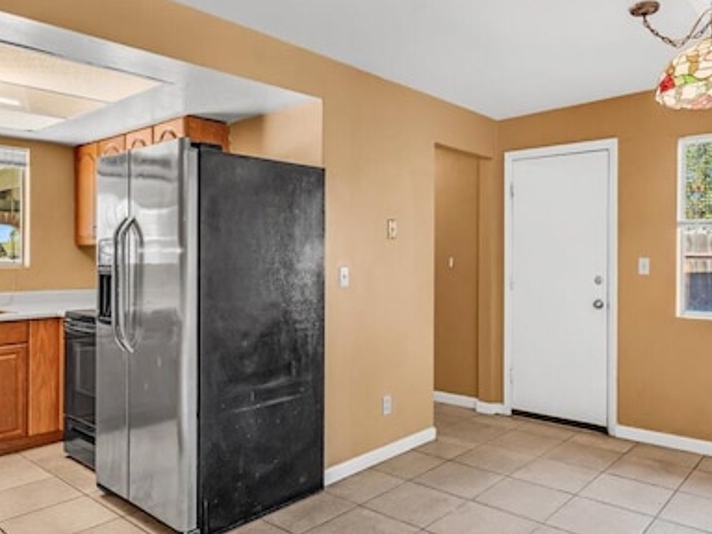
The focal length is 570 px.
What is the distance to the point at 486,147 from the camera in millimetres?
4609

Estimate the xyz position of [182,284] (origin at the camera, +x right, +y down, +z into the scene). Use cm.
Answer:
(-77, 8, 271)

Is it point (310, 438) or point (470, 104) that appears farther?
point (470, 104)

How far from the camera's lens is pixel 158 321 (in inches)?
112

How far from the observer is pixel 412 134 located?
3926mm

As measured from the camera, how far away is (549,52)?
3.17 meters

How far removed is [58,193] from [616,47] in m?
4.32

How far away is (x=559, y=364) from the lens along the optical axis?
172 inches

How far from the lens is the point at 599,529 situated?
2698 mm

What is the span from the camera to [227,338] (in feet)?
9.24

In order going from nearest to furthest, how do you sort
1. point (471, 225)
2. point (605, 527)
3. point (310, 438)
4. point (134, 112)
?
point (605, 527)
point (310, 438)
point (134, 112)
point (471, 225)

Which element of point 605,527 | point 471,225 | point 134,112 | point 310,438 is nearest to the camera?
point 605,527

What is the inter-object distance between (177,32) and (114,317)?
1457mm

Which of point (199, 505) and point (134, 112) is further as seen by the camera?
point (134, 112)

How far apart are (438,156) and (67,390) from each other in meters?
3.36

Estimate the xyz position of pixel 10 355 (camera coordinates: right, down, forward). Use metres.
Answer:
(-2.24, 0.57, 4.02)

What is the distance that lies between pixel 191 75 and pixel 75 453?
2.55 metres

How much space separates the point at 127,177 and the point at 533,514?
2.71 meters

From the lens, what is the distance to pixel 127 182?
10.1 feet

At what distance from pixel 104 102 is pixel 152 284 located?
1.51 metres

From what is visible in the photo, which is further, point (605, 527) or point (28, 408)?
point (28, 408)

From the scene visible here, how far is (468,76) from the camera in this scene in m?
3.62

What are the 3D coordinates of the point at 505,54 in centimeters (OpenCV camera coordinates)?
(86, -122, 322)
